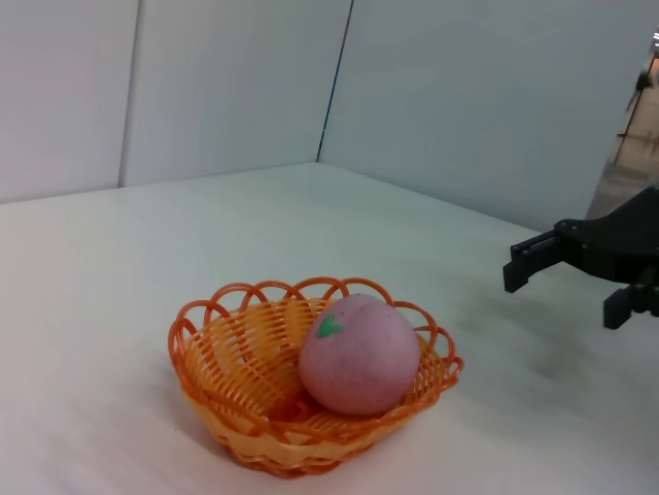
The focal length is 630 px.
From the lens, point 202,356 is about 295 mm away.
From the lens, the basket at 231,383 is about 303 mm away.
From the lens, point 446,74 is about 804 mm away.
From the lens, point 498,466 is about 312 mm away.
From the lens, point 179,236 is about 505 mm away.
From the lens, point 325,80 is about 827 mm away.
